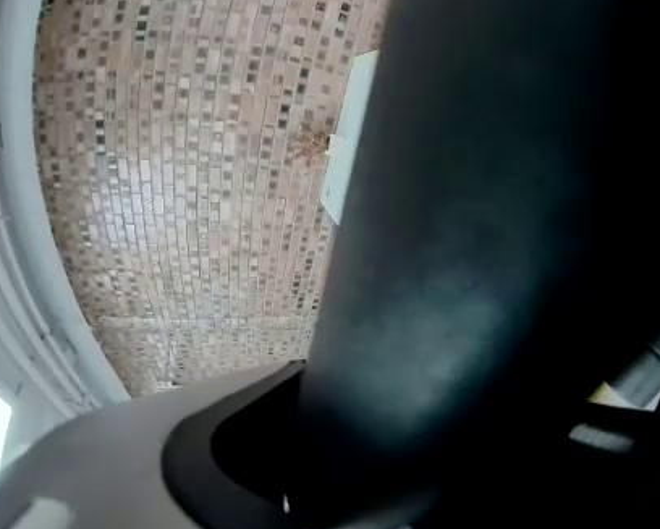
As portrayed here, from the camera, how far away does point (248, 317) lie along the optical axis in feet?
5.936

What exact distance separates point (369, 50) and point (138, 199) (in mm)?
1433

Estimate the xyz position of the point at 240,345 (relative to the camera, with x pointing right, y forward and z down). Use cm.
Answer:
(-75.2, 196.5, 68.5)

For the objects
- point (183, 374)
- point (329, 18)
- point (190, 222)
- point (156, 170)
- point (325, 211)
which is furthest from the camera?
point (183, 374)

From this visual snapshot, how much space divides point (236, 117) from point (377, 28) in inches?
33.45

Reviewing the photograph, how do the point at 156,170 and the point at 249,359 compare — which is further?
the point at 249,359

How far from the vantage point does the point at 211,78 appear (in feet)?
2.861

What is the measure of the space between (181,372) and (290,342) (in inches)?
41.49

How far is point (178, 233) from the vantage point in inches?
49.85

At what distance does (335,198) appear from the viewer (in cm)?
121.9

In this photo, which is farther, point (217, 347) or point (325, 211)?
point (217, 347)

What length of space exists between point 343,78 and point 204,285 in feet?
4.866

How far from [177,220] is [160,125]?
510 mm

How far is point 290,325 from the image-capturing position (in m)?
1.995

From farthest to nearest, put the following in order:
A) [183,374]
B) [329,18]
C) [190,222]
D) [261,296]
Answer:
[183,374]
[261,296]
[190,222]
[329,18]

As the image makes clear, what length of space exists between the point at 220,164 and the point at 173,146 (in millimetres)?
250

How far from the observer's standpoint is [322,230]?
1545 millimetres

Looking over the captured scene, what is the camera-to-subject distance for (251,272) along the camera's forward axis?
1575 mm

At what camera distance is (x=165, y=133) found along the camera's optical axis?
37.44 inches

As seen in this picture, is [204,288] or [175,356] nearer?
[204,288]

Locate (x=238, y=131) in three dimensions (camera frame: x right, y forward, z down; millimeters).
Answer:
(-452, 1058, -642)

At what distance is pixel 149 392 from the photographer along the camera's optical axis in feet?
6.672

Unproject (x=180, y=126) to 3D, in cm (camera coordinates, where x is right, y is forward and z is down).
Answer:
(-71.6, 95.6, -63.9)
